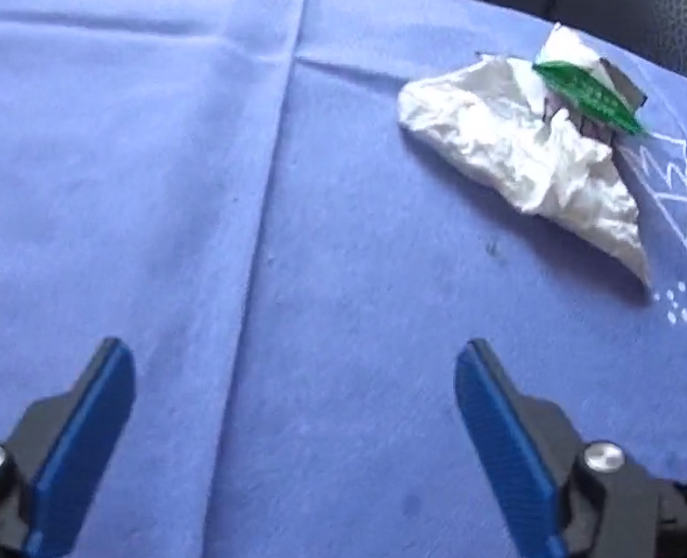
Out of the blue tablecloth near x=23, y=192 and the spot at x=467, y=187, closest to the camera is the blue tablecloth near x=23, y=192.
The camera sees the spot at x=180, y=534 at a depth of 0.128 m.
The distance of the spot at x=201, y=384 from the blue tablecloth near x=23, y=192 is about 0.096 m.
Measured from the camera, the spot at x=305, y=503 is 0.142 m away.
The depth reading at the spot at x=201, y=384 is 0.151 m.
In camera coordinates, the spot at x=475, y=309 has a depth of 0.193 m.
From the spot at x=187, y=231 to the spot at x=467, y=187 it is 0.119 m.
